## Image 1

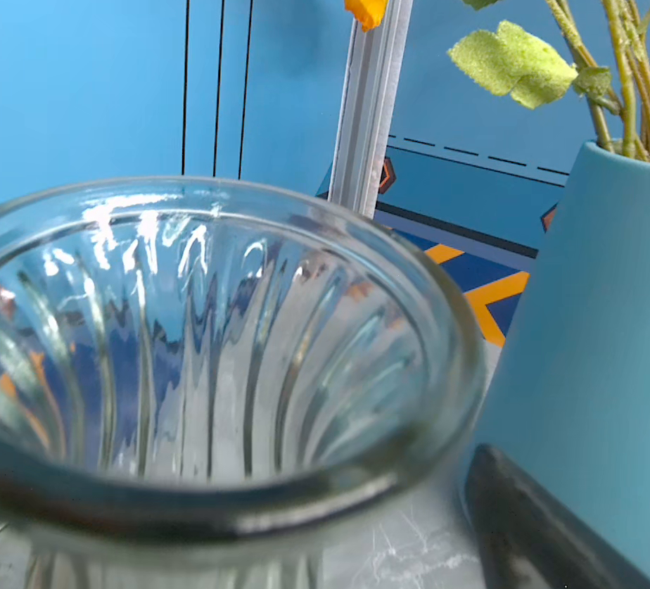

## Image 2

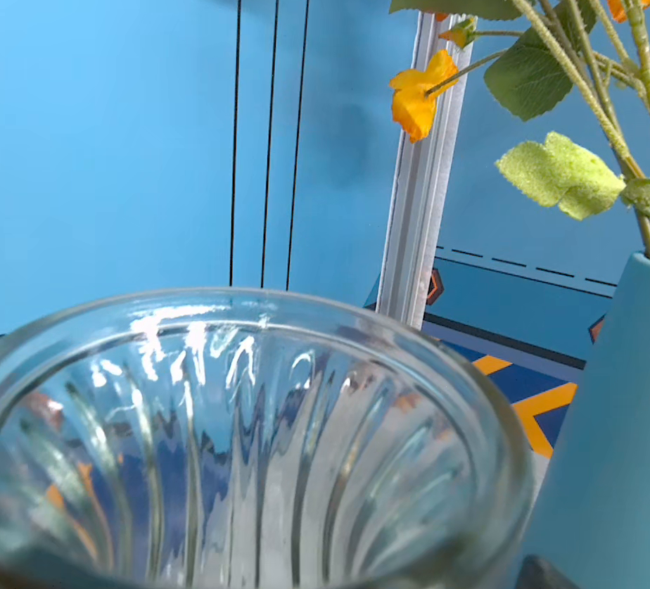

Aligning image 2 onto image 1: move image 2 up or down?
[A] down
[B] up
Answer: [B] up
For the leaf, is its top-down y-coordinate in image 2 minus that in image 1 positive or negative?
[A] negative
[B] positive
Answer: [B] positive
